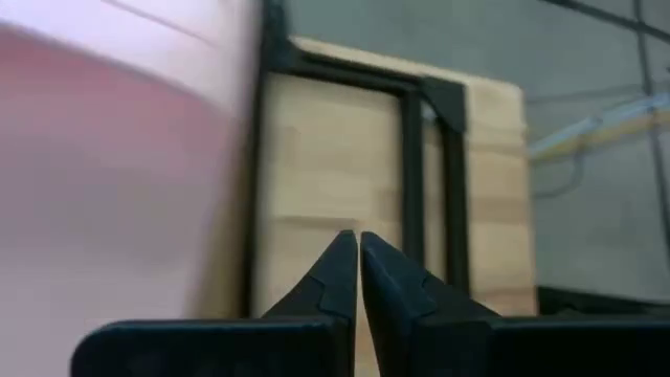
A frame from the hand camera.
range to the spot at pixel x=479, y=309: 62 millimetres
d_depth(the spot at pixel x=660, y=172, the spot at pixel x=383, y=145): 1425 millimetres
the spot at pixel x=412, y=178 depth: 360 millimetres
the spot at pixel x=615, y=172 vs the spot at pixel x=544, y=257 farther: the spot at pixel x=615, y=172
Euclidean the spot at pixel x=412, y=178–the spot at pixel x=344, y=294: 307 millimetres
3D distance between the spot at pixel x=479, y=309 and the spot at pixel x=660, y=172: 2441 millimetres
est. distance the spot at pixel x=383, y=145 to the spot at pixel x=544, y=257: 1422 millimetres
